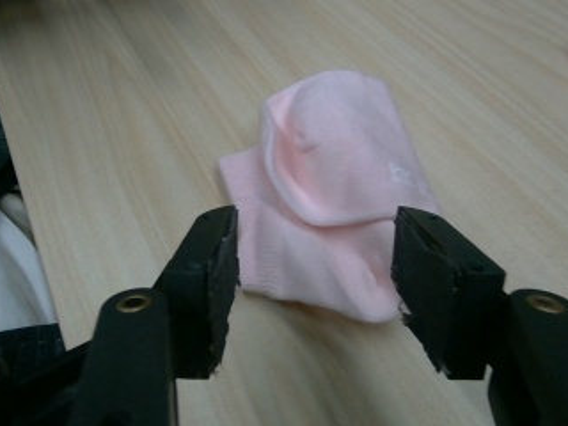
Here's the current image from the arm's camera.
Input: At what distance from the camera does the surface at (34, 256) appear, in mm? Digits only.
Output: 223
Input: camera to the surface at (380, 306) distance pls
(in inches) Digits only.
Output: 5.0
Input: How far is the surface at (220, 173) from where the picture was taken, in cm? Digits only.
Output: 17.9
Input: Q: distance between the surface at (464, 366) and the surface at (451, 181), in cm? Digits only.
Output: 11.1
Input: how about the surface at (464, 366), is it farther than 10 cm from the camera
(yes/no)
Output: No.
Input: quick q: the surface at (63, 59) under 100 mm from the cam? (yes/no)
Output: No.
